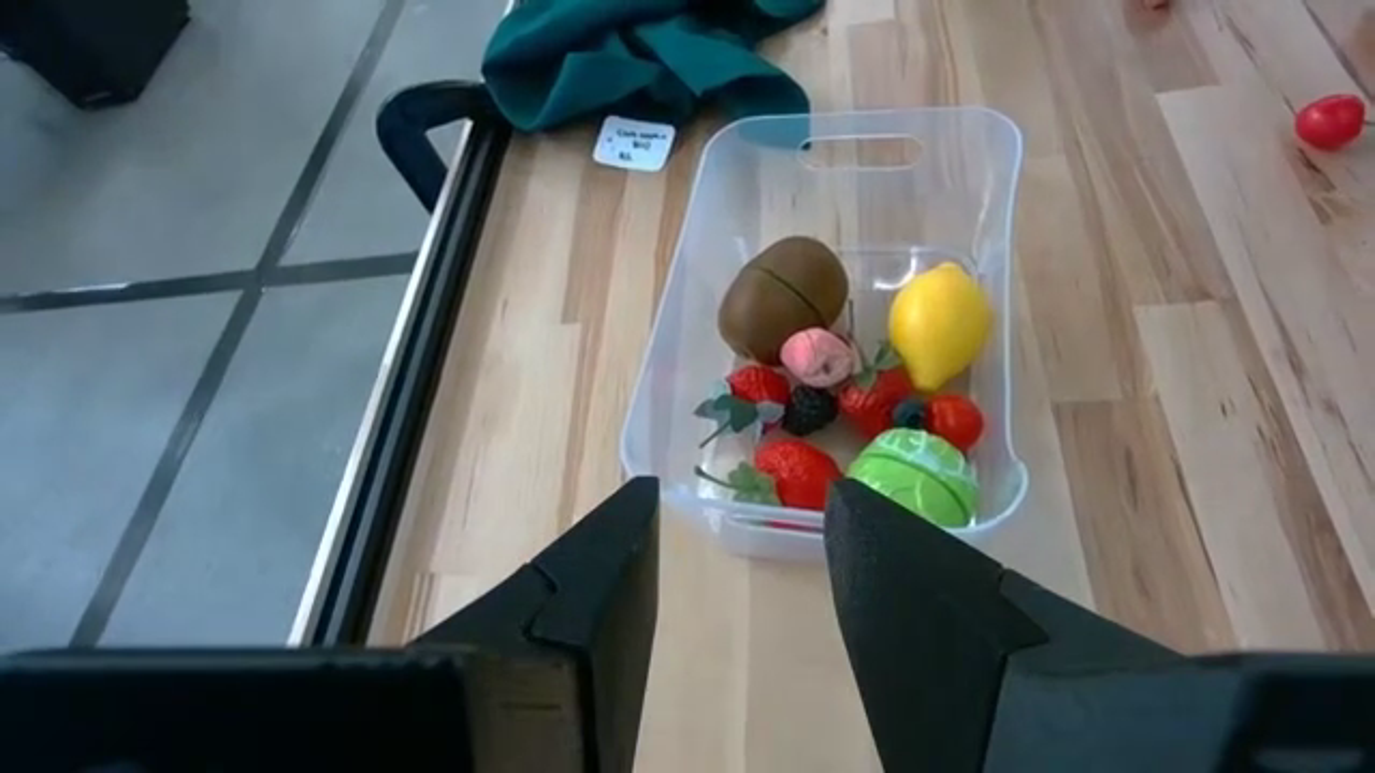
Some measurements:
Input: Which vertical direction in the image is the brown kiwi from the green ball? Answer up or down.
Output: up
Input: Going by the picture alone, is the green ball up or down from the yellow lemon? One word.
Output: down
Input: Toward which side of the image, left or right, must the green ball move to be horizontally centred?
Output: left
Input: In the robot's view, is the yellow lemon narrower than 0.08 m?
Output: yes
